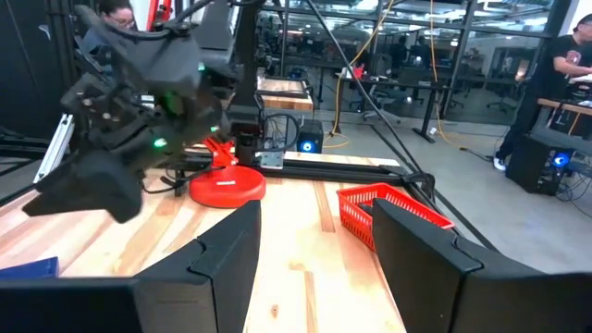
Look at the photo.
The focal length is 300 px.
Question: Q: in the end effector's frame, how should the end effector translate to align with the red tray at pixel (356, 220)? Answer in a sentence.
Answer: The gripper is lined up with the red tray once it moves 3.4 in to the right and 7.5 in down.

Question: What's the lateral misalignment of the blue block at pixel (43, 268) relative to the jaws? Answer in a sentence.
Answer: The side-to-side move that centers the gripper on the blue block at pixel (43, 268) is 11.7 in to the left.

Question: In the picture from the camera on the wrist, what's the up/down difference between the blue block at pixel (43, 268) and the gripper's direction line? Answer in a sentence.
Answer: In the gripper's frame, the blue block at pixel (43, 268) sits relative to its pointing line, up or down, at 6.9 in down.

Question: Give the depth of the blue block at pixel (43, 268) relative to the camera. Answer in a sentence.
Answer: Seen from the camera, the blue block at pixel (43, 268) lies at a depth of 13.4 in.

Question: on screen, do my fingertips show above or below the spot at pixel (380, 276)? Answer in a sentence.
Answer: In the 2D image, the fingertips are above the spot at pixel (380, 276).

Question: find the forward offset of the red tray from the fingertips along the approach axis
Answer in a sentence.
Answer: The along-axis distance from the fingertips to the red tray works out to 12.3 in.

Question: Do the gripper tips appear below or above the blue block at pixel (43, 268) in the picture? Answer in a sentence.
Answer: In the picture, the gripper tips are above the blue block at pixel (43, 268).

